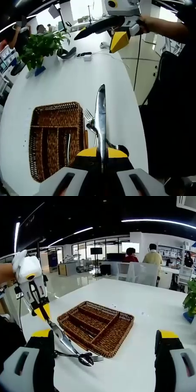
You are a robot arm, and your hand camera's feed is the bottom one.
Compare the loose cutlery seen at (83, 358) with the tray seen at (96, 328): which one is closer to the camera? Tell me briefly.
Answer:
The loose cutlery, by the look of it.
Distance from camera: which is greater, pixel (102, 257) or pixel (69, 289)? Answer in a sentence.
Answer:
Pixel (102, 257) is the more distant one.
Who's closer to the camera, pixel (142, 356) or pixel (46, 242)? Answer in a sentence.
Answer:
Pixel (142, 356) is closer to the camera.
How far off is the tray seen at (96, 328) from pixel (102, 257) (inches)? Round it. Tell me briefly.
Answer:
roughly 243 in
